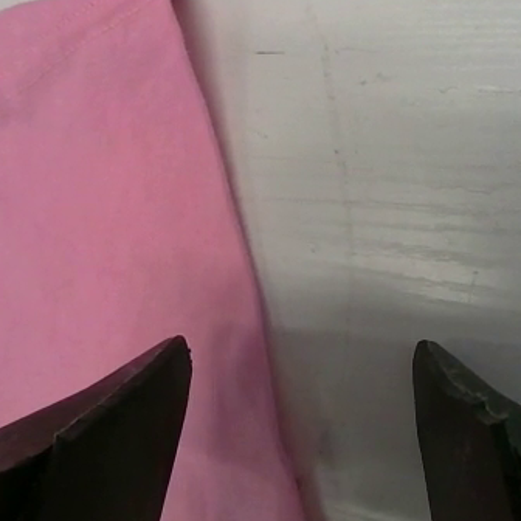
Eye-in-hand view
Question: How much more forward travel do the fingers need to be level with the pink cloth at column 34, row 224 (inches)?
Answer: 1.9

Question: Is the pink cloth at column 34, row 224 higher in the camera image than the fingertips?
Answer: yes

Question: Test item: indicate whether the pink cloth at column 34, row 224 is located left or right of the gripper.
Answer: left

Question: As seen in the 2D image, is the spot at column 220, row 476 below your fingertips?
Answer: yes

